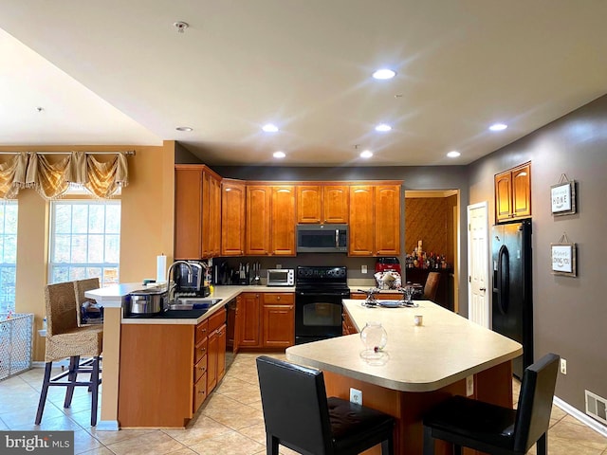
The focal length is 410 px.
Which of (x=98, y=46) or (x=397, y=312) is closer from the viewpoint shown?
(x=98, y=46)

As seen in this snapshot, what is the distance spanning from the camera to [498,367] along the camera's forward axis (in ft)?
8.27

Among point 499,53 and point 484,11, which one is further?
point 499,53

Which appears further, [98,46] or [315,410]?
[98,46]

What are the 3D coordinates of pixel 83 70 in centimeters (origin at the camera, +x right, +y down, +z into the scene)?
(-149, -107, 278)

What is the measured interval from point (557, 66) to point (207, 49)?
7.46 feet

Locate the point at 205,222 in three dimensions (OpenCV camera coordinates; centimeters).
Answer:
(-114, -6, 477)

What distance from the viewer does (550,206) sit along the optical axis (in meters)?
3.91

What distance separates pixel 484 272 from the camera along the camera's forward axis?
542cm

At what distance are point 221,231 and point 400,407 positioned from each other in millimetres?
4084

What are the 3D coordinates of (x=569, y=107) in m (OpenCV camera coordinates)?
(2.27, -1.02, 3.50)

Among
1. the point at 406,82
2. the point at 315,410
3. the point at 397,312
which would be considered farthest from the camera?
the point at 397,312

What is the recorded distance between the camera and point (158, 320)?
10.7 ft

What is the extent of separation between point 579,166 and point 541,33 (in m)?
1.72

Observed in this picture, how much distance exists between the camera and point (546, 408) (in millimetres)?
1842

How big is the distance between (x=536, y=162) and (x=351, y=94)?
7.43 feet

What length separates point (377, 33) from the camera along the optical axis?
7.45 feet

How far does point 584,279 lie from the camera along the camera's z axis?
11.2ft

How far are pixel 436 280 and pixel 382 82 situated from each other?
15.4 feet

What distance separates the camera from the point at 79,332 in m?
3.48

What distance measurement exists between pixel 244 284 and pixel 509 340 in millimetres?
4058

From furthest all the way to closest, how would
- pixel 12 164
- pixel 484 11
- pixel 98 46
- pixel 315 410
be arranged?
pixel 12 164, pixel 98 46, pixel 484 11, pixel 315 410

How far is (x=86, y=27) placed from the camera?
223cm
